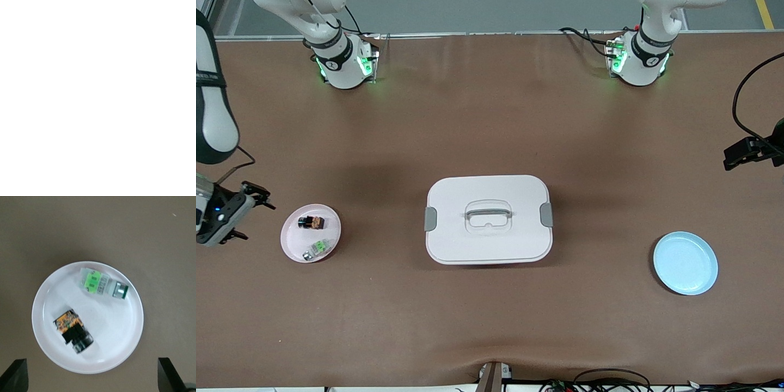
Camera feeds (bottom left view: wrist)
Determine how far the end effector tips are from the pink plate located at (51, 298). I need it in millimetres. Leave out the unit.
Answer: 233
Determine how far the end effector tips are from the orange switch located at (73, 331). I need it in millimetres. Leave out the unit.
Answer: 194
